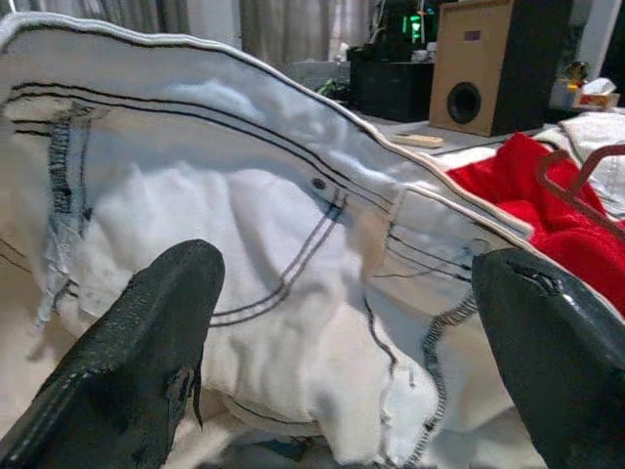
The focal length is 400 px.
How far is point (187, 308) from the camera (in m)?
0.078
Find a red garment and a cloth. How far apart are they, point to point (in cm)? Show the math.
Red garment: pixel (502, 180), depth ≈ 55.6 cm
Cloth: pixel (152, 142), depth ≈ 19.8 cm
Offset across the image ≈ 34.5 cm
Depth offset = 55.6 − 19.8 = 35.8 cm
Straight-line distance = √(offset across the image² + depth offset²) = √(34.5² + 35.8²) = 49.7 cm
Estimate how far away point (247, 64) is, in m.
0.187
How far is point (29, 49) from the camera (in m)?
0.128
